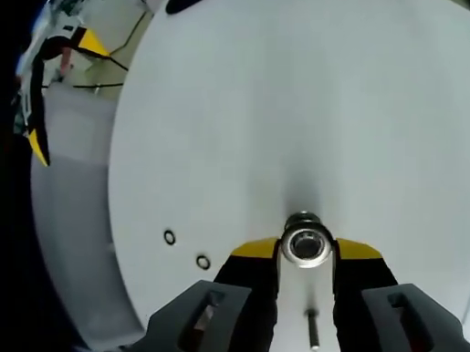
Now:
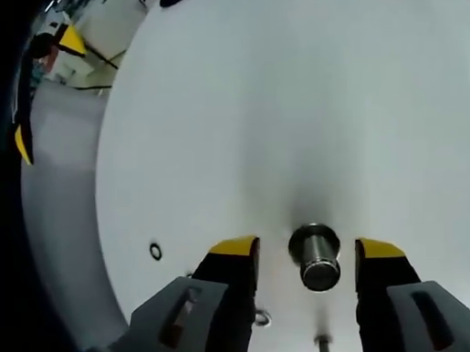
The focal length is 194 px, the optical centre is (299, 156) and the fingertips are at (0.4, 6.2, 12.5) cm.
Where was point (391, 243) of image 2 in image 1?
[367, 244]
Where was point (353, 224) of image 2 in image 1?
[337, 221]
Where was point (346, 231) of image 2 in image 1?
[331, 227]
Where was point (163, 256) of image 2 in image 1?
[177, 241]
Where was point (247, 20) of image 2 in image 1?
[249, 34]
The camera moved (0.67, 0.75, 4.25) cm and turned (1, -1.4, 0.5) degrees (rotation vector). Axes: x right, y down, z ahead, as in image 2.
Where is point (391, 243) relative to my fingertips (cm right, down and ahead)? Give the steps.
Match in image 1: (367, 244)
Lens distortion: too large to triangulate
Estimated depth ≈ 13.9 cm
Right of the camera ≈ 7.8 cm
Down from the camera ≈ 7.3 cm
From the fingertips = (right, down, depth) − fingertips = (7.8, 7.3, 13.9) − (0.4, 6.2, 12.5) = (7.4, 1.1, 1.4) cm
Between the fingers? no
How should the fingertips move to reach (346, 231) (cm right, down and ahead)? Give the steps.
Match in image 1: (331, 227)
Lens distortion: small
Without the rotation = (331, 227) rotated by (-1, 1.4, -0.5) degrees = (337, 231)
Shift in x = 337 − 346 = -9 px, too small to triangulate
Estimated depth ≈ 14.3 cm
Right of the camera ≈ 3.8 cm
Down from the camera ≈ 5.9 cm
From the fingertips = (right, down, depth) − fingertips = (3.8, 5.9, 14.3) − (0.4, 6.2, 12.5) = (3.4, -0.3, 1.8) cm
Between the fingers? no
